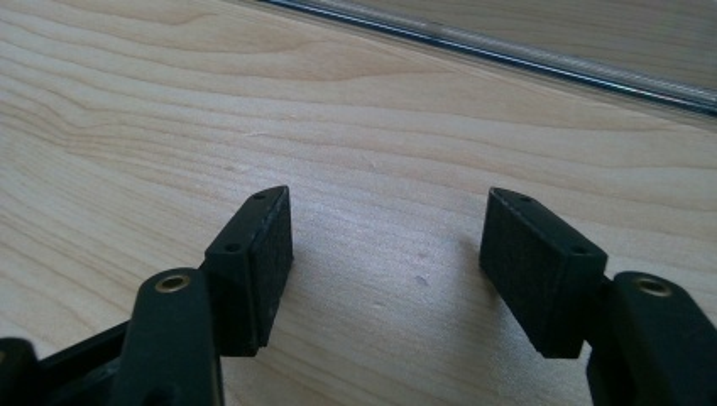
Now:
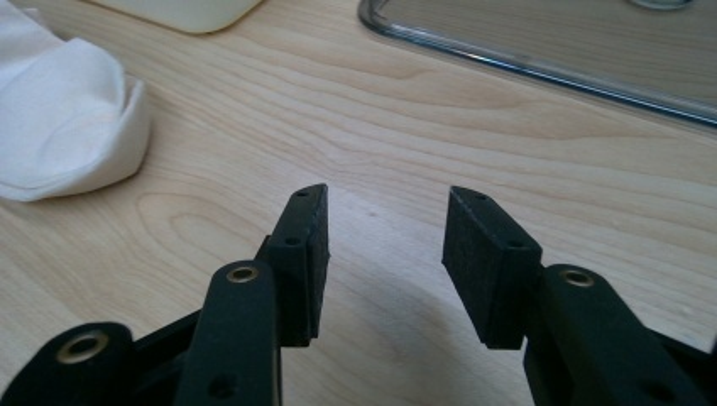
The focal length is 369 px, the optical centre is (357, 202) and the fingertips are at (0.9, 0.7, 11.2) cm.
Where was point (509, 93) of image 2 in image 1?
[294, 35]
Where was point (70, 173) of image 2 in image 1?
out of view
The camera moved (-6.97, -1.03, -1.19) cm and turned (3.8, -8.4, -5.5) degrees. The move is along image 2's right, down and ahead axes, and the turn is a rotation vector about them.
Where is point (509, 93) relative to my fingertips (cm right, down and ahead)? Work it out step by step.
In image 1: (294, 35)
Lens distortion: small
Corrected for the turn = (294, 35) rotated by (-3.8, 8.4, 5.5) degrees = (364, 63)
Parallax in x = 364 - 509 = -145 px
Pixels from centre = 364 - 357 = 7 px
Depth = (focal length · move right - pixels from centre · move ahead) / parallax = (369 · (-6.97) - 7 · (-1.19)) / (-145) = (-2571.93 - (-8.33)) / (-145) = -2563.6 / (-145) = 17.7 cm
Right of the camera = (x - centre x) · depth / focal length = (509 - 357) · 17.7 / 369 = 7.3 cm
Down from the camera = (y - centre y) · depth / focal length = (93 - 202) · 17.7 / 369 = -5.2 cm
Offset = (right, down, depth) - fingertips = (7.3, -5.2, 17.7) - (0.9, 0.7, 11.2) = (6.4, -5.9, 6.5) cm
Is that point where the fingertips would close? no
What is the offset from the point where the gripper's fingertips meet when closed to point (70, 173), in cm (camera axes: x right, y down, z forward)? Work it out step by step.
In image 1: out of view, so can't triangulate
Estimated depth ≈ 15.1 cm
Right of the camera ≈ -11.9 cm
Down from the camera ≈ -1.2 cm
Offset = (right, down, depth) - fingertips = (-11.9, -1.2, 15.1) - (0.9, 0.7, 11.2) = (-12.8, -1.9, 3.9) cm
Is that point where the fingertips would close? no
